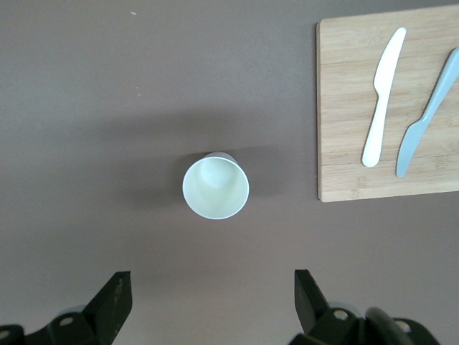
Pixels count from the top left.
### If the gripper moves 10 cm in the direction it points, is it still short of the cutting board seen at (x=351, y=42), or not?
Yep

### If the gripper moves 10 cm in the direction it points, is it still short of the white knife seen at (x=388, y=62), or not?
Yep

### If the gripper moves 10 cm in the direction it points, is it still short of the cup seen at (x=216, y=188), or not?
Yep

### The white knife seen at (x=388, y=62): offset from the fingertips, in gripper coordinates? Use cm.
It's 21.1 cm right, 17.7 cm up and 20.2 cm forward in the gripper's frame.

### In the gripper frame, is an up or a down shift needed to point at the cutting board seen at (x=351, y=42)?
It's up.

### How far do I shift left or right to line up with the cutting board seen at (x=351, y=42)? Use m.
That's 0.163 m right.

